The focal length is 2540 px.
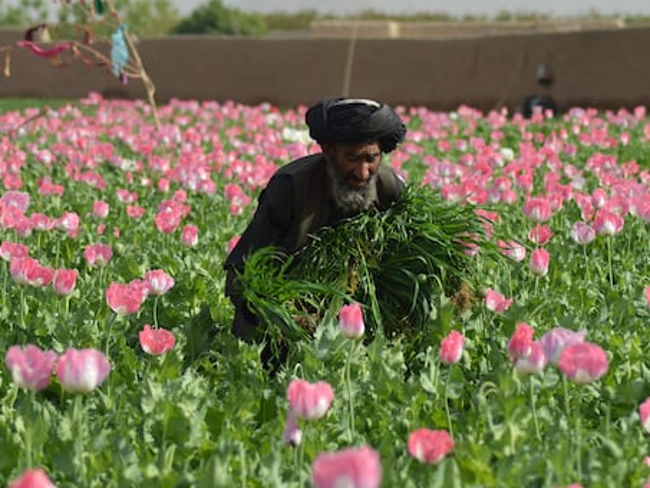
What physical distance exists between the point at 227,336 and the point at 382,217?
2.02 feet

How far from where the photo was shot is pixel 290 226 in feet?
26.0

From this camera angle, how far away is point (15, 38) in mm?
43948

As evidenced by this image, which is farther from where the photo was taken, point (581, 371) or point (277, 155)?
point (277, 155)

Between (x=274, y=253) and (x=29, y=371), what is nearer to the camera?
(x=29, y=371)

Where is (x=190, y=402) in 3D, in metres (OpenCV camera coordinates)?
(-0.34, 0.40, 6.38)

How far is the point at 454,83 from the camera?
117ft

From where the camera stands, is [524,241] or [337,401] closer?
[337,401]

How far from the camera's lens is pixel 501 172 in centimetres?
1711

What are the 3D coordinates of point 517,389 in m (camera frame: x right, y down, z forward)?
(0.49, 0.37, 6.46)

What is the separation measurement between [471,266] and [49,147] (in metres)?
13.5

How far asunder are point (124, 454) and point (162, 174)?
1175 cm

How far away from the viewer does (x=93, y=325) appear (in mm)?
8484

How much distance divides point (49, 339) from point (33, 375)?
3.25 metres

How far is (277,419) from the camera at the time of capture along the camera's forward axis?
20.9 ft

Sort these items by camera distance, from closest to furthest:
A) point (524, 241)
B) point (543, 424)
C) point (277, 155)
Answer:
point (543, 424)
point (524, 241)
point (277, 155)

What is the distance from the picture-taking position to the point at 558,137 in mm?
22559

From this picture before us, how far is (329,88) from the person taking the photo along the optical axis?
37684mm

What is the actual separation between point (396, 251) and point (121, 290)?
103cm

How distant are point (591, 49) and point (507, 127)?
6961 mm

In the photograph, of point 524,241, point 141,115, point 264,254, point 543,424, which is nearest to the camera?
point 543,424

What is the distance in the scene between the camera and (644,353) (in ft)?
25.5

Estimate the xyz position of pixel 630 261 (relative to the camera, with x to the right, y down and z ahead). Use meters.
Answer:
(1.27, 0.07, 10.55)
